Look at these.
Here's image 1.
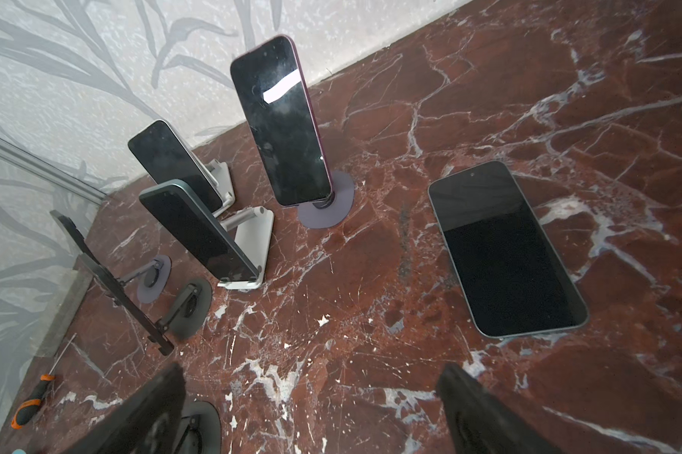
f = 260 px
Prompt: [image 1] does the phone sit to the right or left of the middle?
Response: right

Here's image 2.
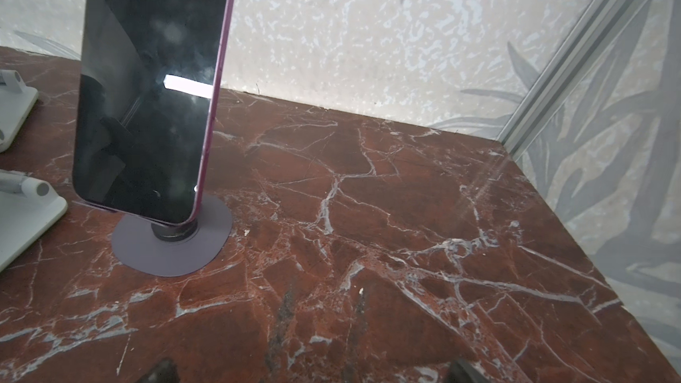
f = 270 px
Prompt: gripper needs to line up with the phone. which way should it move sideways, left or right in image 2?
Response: left

